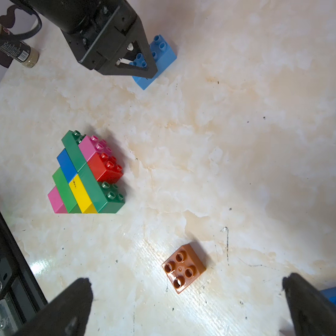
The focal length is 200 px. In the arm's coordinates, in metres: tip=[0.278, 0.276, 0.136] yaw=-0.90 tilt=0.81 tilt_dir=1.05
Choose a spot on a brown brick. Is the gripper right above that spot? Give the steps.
Brown brick: pixel (184, 268)
Where the gripper would land: (234, 260)
Gap right in the picture ≈ -0.048 m
Gap up in the picture ≈ -0.006 m
Picture right, in the arm's axes = (cos(yaw), sin(yaw)) = (cos(-0.90), sin(-0.90)) = (0.622, -0.783)
Picture up, in the arm's axes = (-sin(yaw), cos(yaw)) = (0.783, 0.622)
Move = gap right · picture right + gap up · picture up = -0.048 · (0.622, -0.783) + (-0.006) · (0.783, 0.622) = (-0.035, 0.034) m
Target = tip + move = (0.278, 0.276) + (-0.035, 0.034) = (0.243, 0.310) m
Length of the move = √((-0.035)² + 0.034²) = 0.049 m
Lined up (within 0.02 m)? 0.049 ≥ 0.02, so no
